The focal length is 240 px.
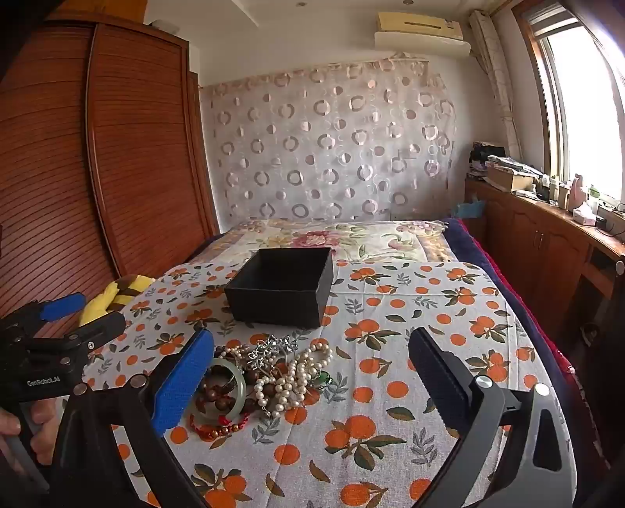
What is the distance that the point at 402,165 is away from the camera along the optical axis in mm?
1893

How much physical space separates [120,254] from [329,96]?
1.957m

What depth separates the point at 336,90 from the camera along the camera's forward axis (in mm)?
1689

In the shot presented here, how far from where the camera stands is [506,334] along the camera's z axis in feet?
0.734

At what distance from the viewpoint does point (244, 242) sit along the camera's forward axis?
51.21 inches

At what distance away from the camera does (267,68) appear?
1.665 metres

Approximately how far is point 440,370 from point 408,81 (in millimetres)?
2312

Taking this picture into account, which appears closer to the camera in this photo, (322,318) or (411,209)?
(322,318)

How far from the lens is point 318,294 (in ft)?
0.948

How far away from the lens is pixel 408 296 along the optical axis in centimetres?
33.4

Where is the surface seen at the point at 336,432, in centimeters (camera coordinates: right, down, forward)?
(2.2, 14.6, 17.0)

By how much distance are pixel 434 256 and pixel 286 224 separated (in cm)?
92.9

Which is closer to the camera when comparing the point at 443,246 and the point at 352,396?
the point at 352,396

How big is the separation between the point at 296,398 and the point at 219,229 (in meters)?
2.508

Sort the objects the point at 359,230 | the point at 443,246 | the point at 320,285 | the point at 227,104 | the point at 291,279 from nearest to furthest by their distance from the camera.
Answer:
1. the point at 320,285
2. the point at 291,279
3. the point at 443,246
4. the point at 359,230
5. the point at 227,104

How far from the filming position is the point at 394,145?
1827mm

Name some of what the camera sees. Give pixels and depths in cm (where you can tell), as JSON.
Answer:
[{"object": "orange-print cloth", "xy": [391, 352], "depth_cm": 24.7}, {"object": "red cord bracelet", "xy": [219, 428]}, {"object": "pale green bangle", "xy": [241, 385]}]

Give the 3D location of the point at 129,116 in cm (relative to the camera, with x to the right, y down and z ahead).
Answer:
(-82.0, -66.2, 69.1)
